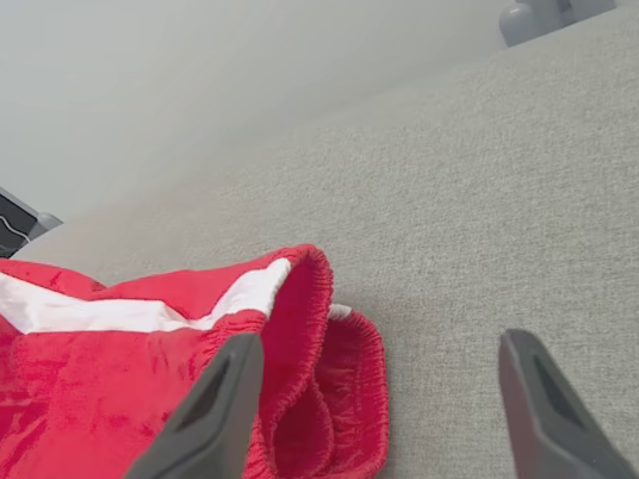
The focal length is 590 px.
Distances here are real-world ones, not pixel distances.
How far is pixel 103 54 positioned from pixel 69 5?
7.1 cm

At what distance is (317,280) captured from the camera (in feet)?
0.754

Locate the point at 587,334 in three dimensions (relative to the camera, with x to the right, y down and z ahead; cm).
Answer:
(9.8, 3.5, 20.7)

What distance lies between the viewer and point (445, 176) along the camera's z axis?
313mm

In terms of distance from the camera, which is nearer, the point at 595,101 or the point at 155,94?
the point at 595,101

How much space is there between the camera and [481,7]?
618mm

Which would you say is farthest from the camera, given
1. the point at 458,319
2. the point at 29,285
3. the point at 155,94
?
the point at 155,94

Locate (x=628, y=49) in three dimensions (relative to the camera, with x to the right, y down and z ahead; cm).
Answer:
(16.6, -10.2, 30.2)

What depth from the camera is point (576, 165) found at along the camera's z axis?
264 millimetres

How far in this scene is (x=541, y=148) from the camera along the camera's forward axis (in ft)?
0.937

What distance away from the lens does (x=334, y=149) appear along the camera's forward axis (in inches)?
15.82

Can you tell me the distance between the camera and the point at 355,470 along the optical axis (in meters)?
0.211

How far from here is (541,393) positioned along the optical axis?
0.088m

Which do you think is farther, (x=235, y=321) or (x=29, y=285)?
(x=29, y=285)

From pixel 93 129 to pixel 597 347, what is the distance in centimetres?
86.4

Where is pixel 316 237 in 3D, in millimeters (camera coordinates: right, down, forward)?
(-1, -1, 344)

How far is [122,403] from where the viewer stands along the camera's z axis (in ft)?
0.845

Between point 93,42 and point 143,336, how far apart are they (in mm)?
629

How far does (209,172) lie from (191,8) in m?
0.296

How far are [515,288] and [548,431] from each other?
6.50 inches

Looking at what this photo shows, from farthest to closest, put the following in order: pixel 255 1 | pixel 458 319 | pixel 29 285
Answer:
pixel 255 1 > pixel 29 285 > pixel 458 319

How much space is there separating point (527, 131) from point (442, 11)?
1.254 ft

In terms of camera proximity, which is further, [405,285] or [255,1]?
[255,1]
